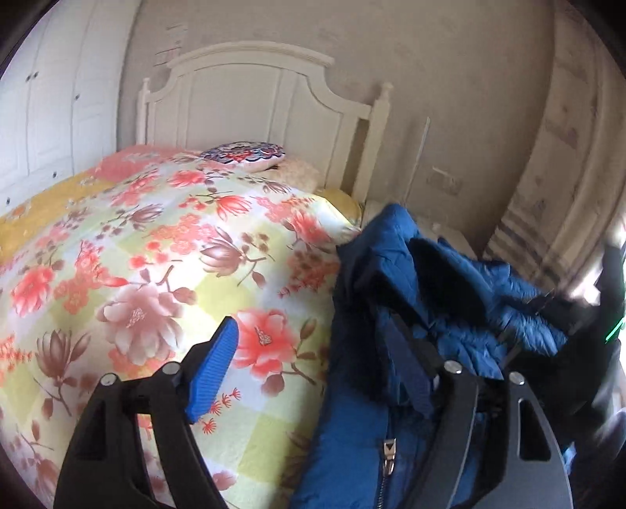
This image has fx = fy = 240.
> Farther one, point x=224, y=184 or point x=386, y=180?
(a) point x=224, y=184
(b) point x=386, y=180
b
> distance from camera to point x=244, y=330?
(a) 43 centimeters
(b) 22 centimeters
b
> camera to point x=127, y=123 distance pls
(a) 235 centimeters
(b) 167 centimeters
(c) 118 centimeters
c
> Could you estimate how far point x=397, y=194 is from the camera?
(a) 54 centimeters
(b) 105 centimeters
b
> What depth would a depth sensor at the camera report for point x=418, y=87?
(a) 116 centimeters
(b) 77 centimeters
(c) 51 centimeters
b
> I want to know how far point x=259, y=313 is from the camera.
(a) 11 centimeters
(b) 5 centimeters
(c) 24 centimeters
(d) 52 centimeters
c
